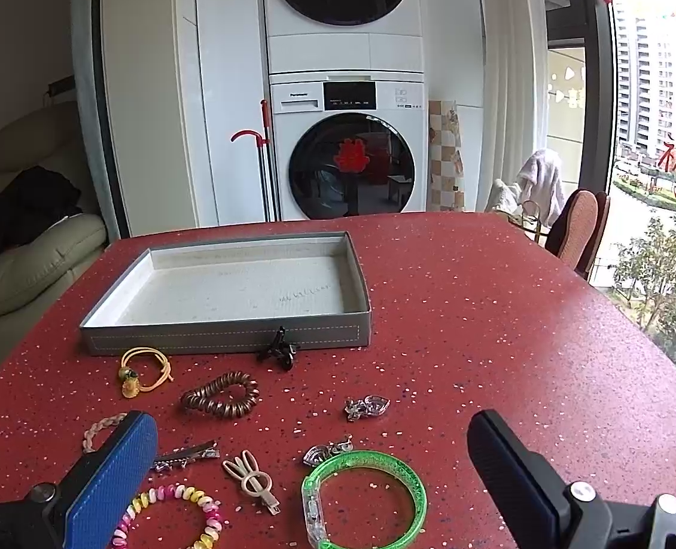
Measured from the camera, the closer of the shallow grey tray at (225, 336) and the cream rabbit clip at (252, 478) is the cream rabbit clip.
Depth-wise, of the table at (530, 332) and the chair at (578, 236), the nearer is the table.
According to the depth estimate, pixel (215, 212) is 144 cm from the camera.
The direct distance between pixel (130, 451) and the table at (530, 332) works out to 37 cm.
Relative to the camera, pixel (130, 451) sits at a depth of 8 cm.
